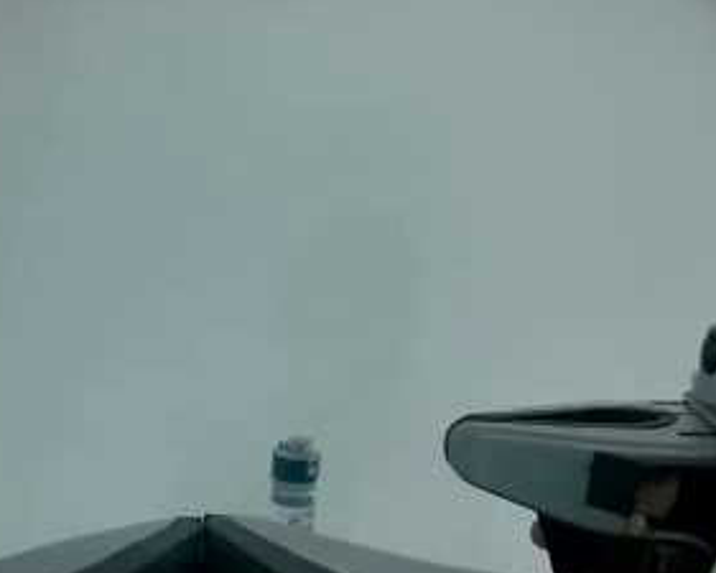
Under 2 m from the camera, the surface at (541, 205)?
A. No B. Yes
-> B
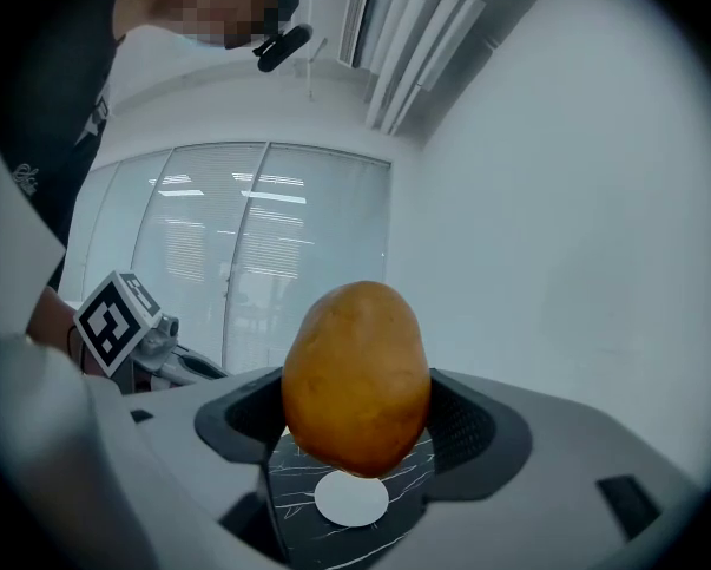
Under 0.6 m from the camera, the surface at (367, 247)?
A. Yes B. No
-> B
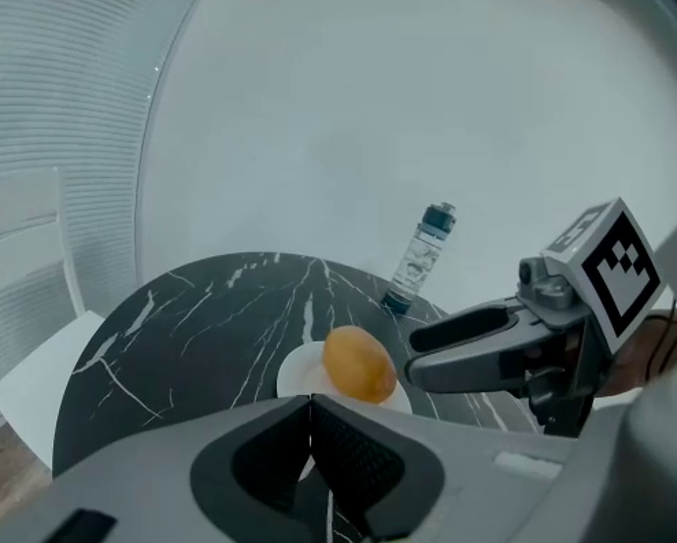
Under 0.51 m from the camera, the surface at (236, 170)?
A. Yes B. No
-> B
